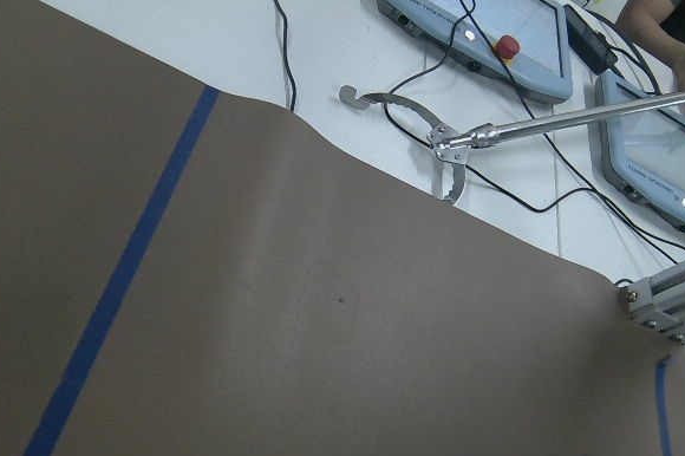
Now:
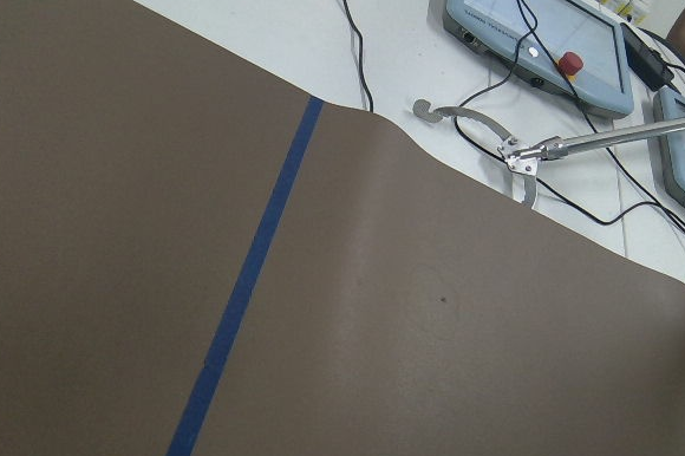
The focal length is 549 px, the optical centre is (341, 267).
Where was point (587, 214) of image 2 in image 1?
[520, 202]
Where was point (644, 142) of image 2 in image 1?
[583, 127]
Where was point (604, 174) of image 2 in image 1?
[540, 160]
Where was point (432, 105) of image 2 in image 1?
[358, 92]
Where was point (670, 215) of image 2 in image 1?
[606, 201]
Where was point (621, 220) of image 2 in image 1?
[556, 207]
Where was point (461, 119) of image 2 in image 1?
[390, 106]
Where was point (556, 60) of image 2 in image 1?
[493, 44]
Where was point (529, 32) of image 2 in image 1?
[466, 14]
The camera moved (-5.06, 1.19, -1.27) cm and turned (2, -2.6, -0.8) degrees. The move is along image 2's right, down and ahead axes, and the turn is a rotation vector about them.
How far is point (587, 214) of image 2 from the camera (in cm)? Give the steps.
In image 1: (520, 202)
Lens distortion: small
Corrected for the turn = (520, 202) rotated by (-2, 2.6, 0.8) degrees = (548, 223)
Parallax in x = 548 - 587 = -39 px
Pixels from centre = 548 - 341 = 207 px
Depth = (focal length · move right - pixels from centre · move ahead) / parallax = (549 · (-5.06) - 207 · (-1.27)) / (-39) = (-2777.94 - (-262.89)) / (-39) = -2515.05 / (-39) = 64.5 cm
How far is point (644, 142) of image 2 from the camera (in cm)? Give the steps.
In image 1: (583, 127)
Lens distortion: small
Corrected for the turn = (583, 127) rotated by (-2, 2.6, 0.8) degrees = (613, 148)
Parallax in x = 613 - 644 = -31 px
Pixels from centre = 613 - 341 = 272 px
Depth = (focal length · move right - pixels from centre · move ahead) / parallax = (549 · (-5.06) - 272 · (-1.27)) / (-31) = (-2777.94 - (-345.44)) / (-31) = -2432.5 / (-31) = 78.5 cm
